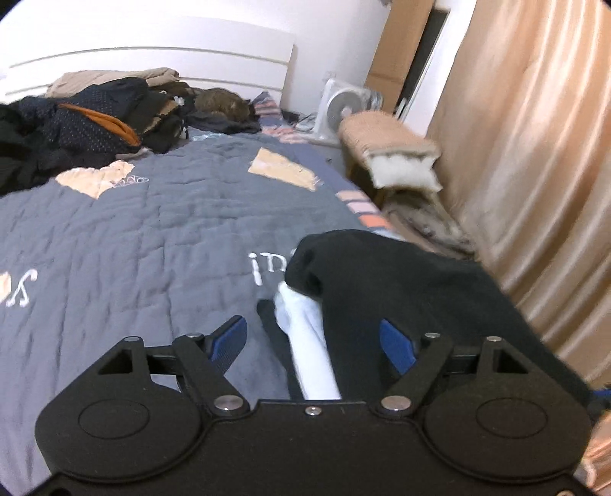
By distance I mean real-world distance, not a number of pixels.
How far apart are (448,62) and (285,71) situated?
0.845m

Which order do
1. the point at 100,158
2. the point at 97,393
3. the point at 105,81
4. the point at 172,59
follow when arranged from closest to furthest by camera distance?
the point at 97,393 → the point at 100,158 → the point at 105,81 → the point at 172,59

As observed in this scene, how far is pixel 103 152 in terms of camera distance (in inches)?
19.40

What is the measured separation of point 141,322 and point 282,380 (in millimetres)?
167

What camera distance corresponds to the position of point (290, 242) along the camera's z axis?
462mm

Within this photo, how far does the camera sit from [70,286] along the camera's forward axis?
0.862 ft

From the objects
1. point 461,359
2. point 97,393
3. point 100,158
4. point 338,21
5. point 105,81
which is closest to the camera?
point 97,393

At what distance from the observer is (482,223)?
1.029 meters

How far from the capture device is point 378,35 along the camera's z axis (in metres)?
1.408

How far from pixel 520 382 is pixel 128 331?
1.078 feet

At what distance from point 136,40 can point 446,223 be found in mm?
1628

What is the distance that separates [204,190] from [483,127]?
1.094 meters

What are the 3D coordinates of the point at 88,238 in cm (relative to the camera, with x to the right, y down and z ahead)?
(-34.4, -1.9, 33.6)

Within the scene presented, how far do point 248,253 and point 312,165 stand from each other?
0.474 meters

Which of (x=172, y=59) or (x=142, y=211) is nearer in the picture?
(x=142, y=211)

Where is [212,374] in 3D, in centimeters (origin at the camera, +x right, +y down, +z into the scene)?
(-2.8, 3.5, 7.2)

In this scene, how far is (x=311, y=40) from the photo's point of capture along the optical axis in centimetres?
128.3

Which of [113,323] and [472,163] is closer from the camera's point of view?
[113,323]

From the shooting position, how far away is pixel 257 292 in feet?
1.168

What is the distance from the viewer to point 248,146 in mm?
778

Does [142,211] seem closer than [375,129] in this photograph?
Yes

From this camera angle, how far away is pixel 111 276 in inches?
11.85

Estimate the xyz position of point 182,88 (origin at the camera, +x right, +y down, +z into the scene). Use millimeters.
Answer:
(-393, -489, 689)
